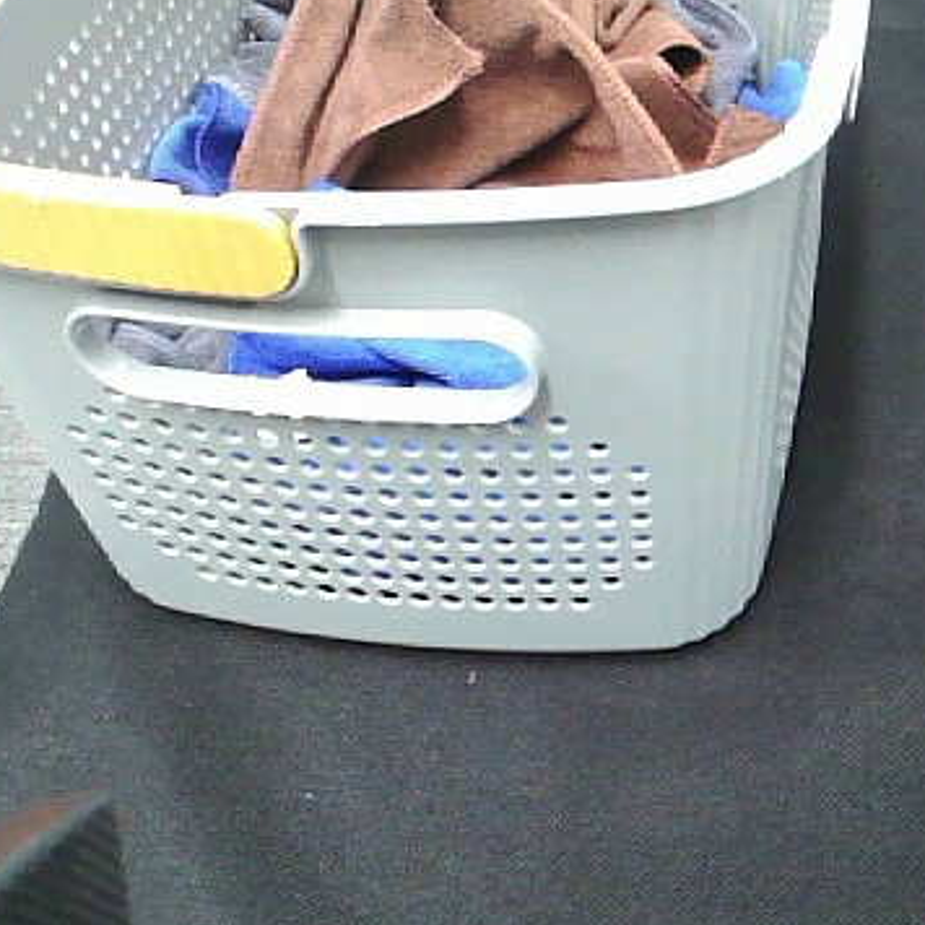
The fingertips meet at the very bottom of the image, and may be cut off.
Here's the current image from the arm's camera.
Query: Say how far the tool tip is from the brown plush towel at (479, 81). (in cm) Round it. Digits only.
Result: 39
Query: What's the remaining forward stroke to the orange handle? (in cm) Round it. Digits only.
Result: 20
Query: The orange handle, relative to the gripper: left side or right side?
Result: left
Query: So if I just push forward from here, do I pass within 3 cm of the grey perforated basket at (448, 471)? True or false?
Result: false
